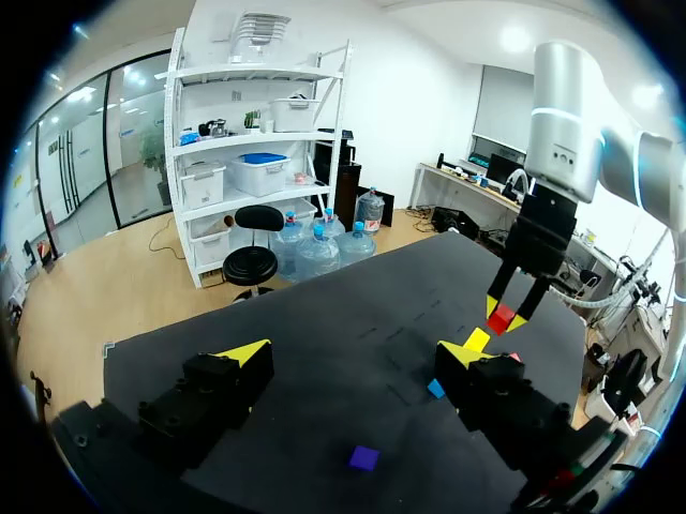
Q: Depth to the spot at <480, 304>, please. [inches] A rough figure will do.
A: Depth: 20 inches.
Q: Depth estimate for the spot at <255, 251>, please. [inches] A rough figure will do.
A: 48 inches, roughly.
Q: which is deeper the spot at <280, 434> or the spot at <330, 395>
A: The farther one is the spot at <330, 395>.
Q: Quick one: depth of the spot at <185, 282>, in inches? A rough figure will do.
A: The spot at <185, 282> sits about 54 inches away.
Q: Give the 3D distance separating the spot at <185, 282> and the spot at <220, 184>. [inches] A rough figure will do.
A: That's roughly 32 inches.
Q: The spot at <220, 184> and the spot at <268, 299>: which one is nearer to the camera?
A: The nearer one is the spot at <268, 299>.
